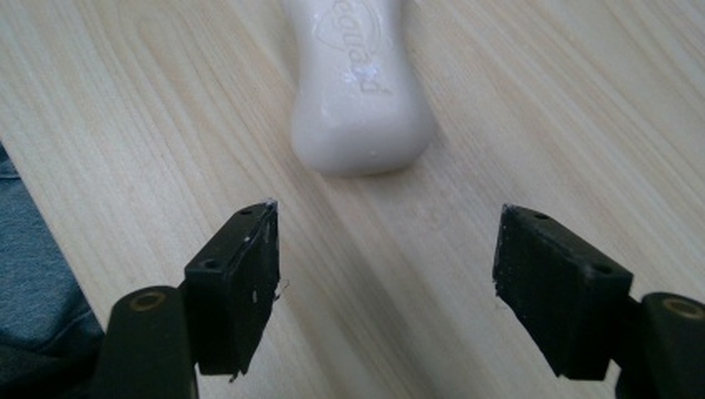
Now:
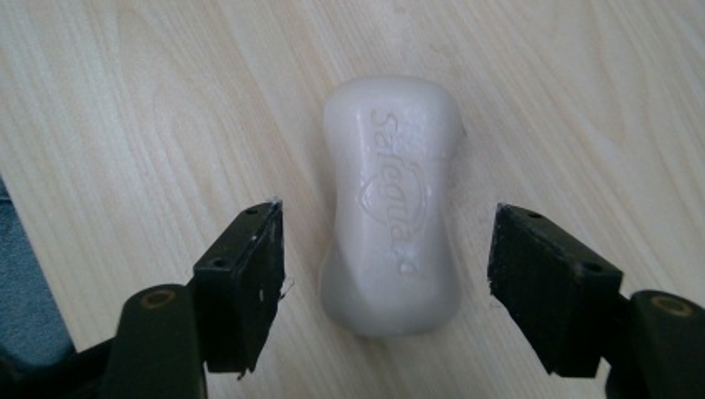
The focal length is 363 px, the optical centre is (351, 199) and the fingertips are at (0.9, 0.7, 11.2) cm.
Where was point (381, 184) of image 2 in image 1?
[334, 18]
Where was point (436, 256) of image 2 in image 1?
[396, 75]
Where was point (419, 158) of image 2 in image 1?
out of view
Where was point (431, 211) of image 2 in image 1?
[385, 36]
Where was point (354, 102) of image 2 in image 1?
out of view
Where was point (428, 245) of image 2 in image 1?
[386, 64]
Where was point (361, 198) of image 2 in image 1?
[317, 33]
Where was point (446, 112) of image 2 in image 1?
out of view
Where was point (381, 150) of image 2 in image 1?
out of view
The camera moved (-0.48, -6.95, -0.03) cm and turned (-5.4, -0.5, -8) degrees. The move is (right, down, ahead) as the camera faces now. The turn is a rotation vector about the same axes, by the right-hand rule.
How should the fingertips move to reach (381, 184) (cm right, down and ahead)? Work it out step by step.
Same point in image 1: (334, 18)
Lens distortion: small
Without the rotation = (334, 18) rotated by (5.4, 0.5, 8) degrees = (366, -27)
Disparity in y = -27 − 184 = -211 px
Pixels from centre = -27 − 199 = -226 px
Depth = (focal length × move down − pixels from centre × move ahead) / disparity = (363 × (-6.95) − (-226) × (-0.03)) / (-211) = (-2522.85 − 6.78) / (-211) = -2529.63 / (-211) = 12.0 cm
Right of the camera = (x − centre x) × depth / focal length = (381 − 351) × 12.0 / 363 = 1.0 cm
Down from the camera = (y − centre y) × depth / focal length = (184 − 199) × 12.0 / 363 = -0.5 cm
From the fingertips = (right, down, depth) − fingertips = (1.0, -0.5, 12.0) − (0.9, 0.7, 11.2) = (0.1, -1.2, 0.8) cm
Between the fingers? maybe
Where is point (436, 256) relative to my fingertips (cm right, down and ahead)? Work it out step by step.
Same point in image 1: (396, 75)
Lens distortion: small
Without the rotation = (396, 75) rotated by (5.4, 0.5, 8) degrees = (421, 43)
Disparity in y = 43 − 256 = -213 px
Pixels from centre = 43 − 199 = -156 px
Depth = (focal length × move down − pixels from centre × move ahead) / disparity = (363 × (-6.95) − (-156) × (-0.03)) / (-213) = (-2522.85 − 4.68) / (-213) = -2527.53 / (-213) = 11.9 cm
Right of the camera = (x − centre x) × depth / focal length = (436 − 351) × 11.9 / 363 = 2.8 cm
Down from the camera = (y − centre y) × depth / focal length = (256 − 199) × 11.9 / 363 = 1.9 cm
From the fingertips = (right, down, depth) − fingertips = (2.8, 1.9, 11.9) − (0.9, 0.7, 11.2) = (1.9, 1.2, 0.7) cm
Between the fingers? maybe
